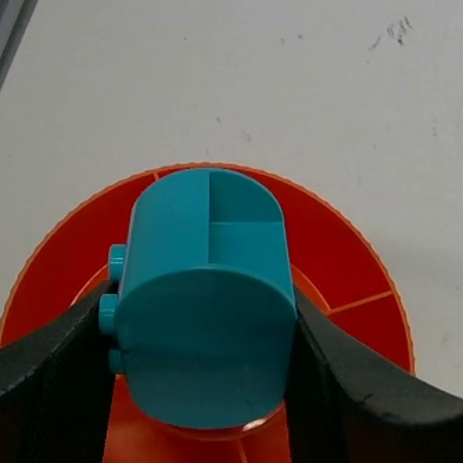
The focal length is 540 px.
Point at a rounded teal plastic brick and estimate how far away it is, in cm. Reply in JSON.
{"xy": [207, 300], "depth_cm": 11.3}
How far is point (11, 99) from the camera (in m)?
0.332
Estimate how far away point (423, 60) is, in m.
0.367
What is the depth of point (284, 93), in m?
0.349
